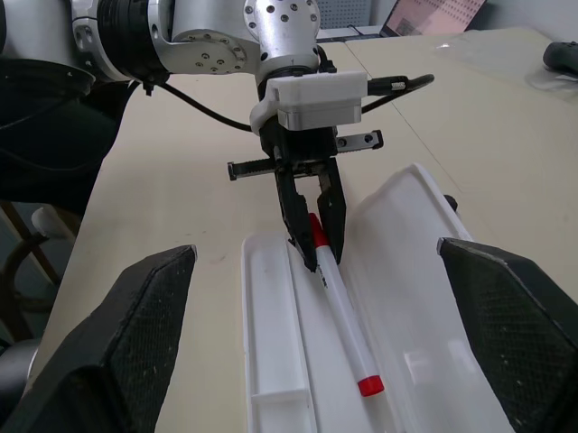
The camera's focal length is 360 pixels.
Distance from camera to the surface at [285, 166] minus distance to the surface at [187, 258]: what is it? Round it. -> ~16 cm
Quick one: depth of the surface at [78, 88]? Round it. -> ~27 cm
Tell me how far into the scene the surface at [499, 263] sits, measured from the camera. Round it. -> ~8 cm
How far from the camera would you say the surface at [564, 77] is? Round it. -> ~62 cm
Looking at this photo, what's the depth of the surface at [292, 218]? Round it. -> ~26 cm
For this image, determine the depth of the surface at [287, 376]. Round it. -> ~26 cm
